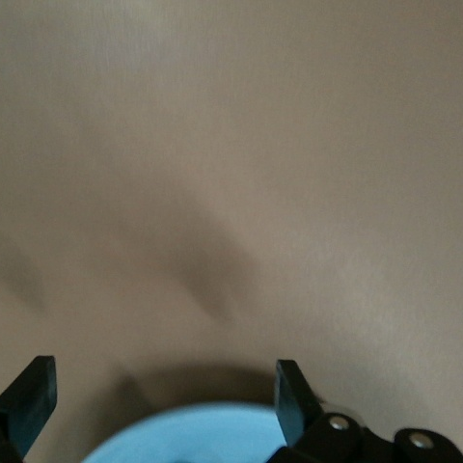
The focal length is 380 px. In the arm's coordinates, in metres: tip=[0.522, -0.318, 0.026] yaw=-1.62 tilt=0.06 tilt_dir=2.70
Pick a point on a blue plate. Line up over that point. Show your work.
Blue plate: pixel (209, 433)
Spot straight below the gripper: (172, 345)
Error right in the picture ≈ 0.019 m
Error up in the picture ≈ -0.045 m
Picture right, in the arm's axes = (cos(yaw), sin(yaw)) = (cos(-1.62), sin(-1.62)) = (-0.049, -0.999)
Picture up, in the arm's axes = (-sin(yaw), cos(yaw)) = (0.999, -0.049)
Move = error right × picture right + error up × picture up = 0.019 × (-0.049, -0.999) + (-0.045) × (0.999, -0.049) = (-0.046, -0.017) m
Target = tip + move = (0.522, -0.318) + (-0.046, -0.017) = (0.476, -0.335) m
Length of the move = √((-0.046)² + (-0.017)²) = 0.049 m
Lined up before the move (within 0.02 m)? 0.049 ≥ 0.02, so no
